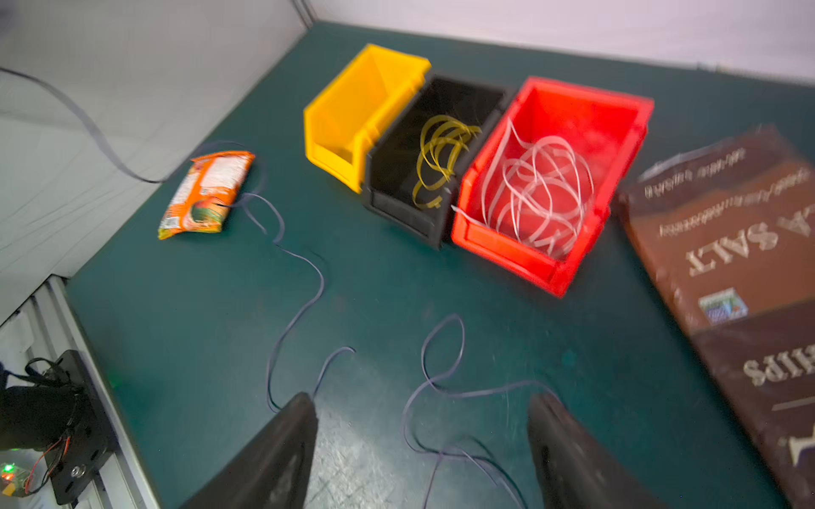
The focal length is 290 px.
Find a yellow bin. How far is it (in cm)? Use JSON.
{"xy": [352, 112], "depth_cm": 43.6}
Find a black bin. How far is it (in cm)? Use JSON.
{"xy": [476, 104], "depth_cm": 37.9}
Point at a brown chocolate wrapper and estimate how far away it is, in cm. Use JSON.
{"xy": [717, 211], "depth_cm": 26.3}
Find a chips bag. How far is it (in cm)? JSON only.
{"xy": [216, 175], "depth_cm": 48.9}
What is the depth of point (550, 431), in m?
0.08
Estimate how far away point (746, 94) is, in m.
0.34
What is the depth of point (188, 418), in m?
0.33
